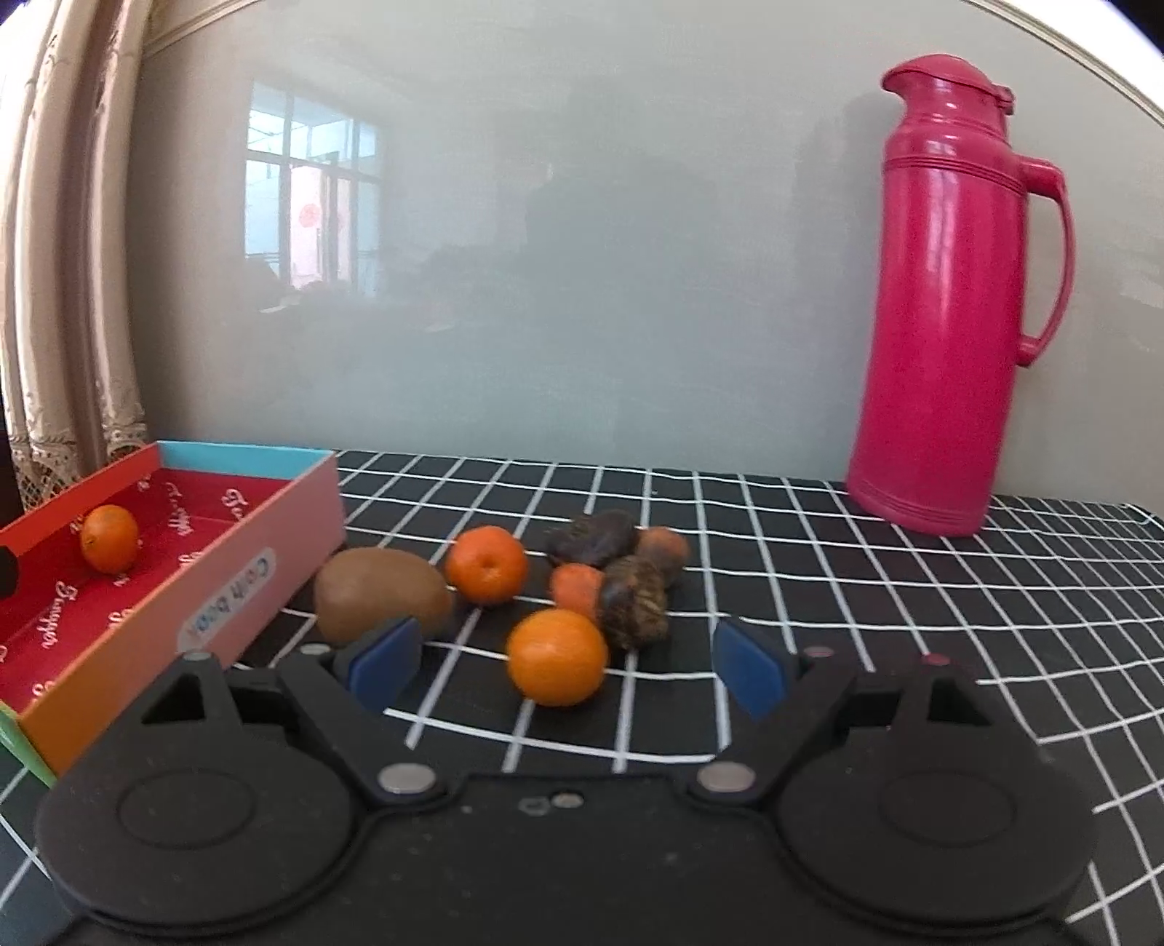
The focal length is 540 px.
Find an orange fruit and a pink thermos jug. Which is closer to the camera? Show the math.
Orange fruit: at (555, 652), depth ≈ 19.2 cm
Pink thermos jug: at (951, 343), depth ≈ 30.2 cm
Comparison: 19.2 < 30.2
Closer: orange fruit
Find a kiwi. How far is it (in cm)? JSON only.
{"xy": [365, 589], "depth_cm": 20.9}
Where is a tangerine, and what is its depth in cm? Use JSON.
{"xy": [110, 533], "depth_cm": 23.7}
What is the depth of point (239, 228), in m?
0.44
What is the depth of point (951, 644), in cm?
22.6
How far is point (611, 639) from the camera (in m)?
0.23
